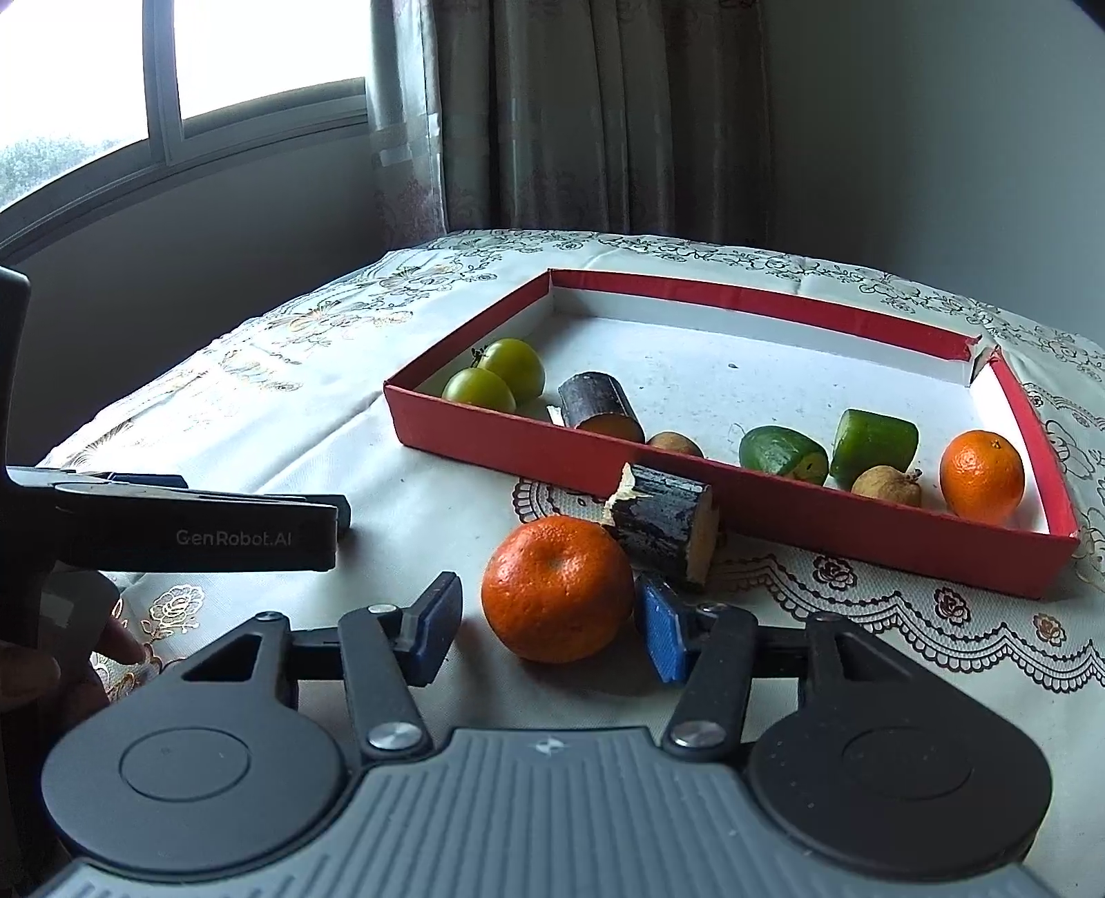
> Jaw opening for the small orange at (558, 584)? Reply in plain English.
The small orange at (558, 584) measures 0.044m across.
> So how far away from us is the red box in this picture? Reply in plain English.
From the lens, the red box is about 0.314m away.
